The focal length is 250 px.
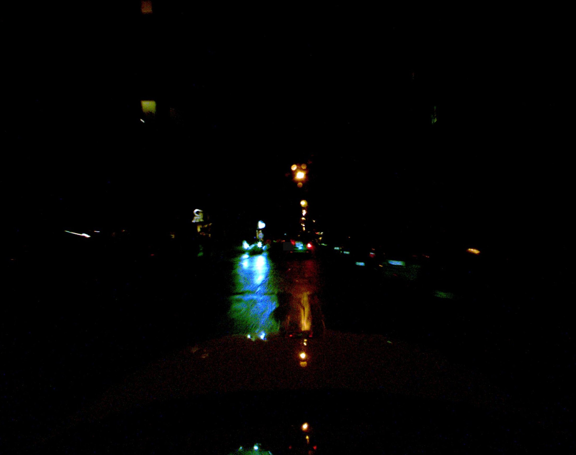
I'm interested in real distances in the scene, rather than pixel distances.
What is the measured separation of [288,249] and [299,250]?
953 mm

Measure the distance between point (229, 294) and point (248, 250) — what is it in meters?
18.7

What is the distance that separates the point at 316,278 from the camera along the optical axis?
9482 mm

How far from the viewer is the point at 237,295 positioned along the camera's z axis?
285 inches

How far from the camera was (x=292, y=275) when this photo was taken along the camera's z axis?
34.0 feet

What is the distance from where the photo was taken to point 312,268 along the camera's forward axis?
12564 mm

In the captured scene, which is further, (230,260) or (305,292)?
(230,260)

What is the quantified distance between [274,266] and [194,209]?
8856 mm

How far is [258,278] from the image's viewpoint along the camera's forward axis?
9.45 m

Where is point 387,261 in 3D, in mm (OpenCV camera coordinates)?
(2829, 945, 7138)

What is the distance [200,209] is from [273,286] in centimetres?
1237

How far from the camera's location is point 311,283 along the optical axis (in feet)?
28.5

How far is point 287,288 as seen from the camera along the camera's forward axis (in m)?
7.76

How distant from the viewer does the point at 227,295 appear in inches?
283

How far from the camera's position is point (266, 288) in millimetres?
7877

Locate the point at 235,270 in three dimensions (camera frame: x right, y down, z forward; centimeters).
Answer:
(-246, 197, 1200)

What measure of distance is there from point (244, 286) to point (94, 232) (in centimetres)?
1367

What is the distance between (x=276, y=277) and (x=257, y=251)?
16409mm

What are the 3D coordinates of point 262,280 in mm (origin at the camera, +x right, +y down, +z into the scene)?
(-931, 1886, 9199)
